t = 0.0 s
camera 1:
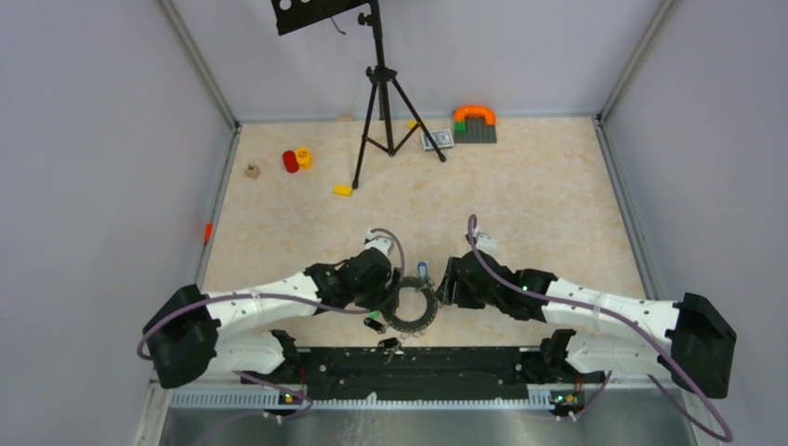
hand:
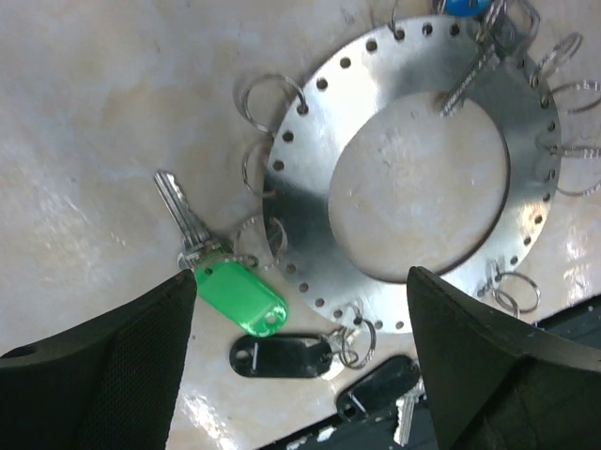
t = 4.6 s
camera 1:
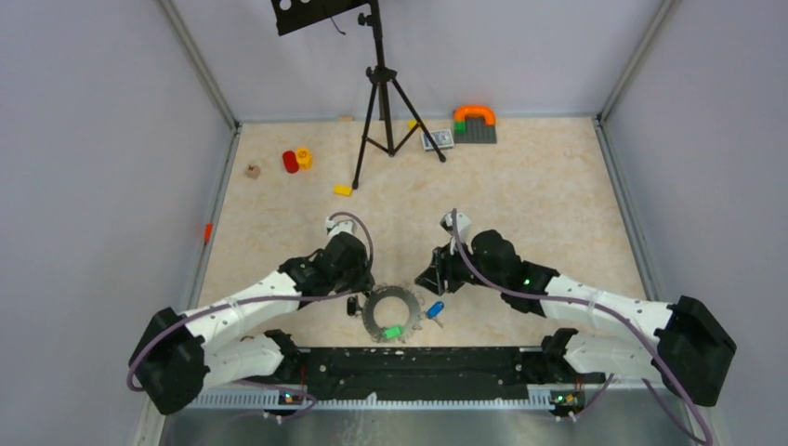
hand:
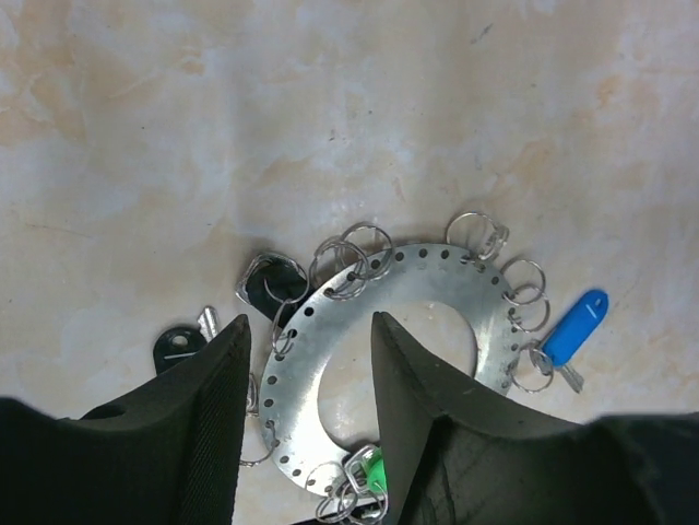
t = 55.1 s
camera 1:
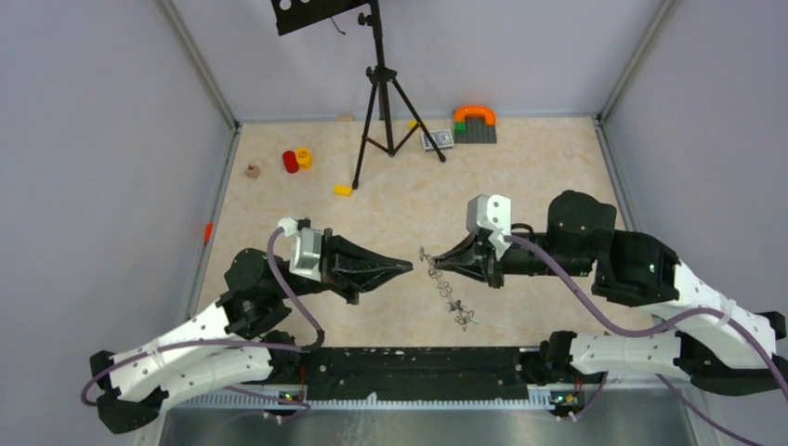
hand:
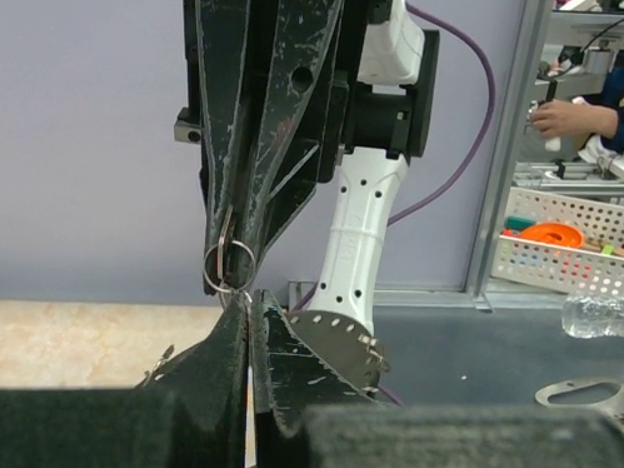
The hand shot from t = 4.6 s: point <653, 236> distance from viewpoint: 267 mm.
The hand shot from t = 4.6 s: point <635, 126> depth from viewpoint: 236 mm.
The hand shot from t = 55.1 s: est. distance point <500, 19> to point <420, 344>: 444 mm.
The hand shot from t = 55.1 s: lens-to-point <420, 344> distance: 779 mm.
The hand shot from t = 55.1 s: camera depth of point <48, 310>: 791 mm.
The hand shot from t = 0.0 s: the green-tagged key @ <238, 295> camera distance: 172 mm.
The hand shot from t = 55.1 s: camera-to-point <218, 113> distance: 190 mm.
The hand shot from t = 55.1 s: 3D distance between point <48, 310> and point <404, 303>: 552 mm.
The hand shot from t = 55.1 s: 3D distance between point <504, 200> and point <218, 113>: 710 mm.
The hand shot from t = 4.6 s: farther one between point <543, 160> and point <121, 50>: Point <543, 160>.
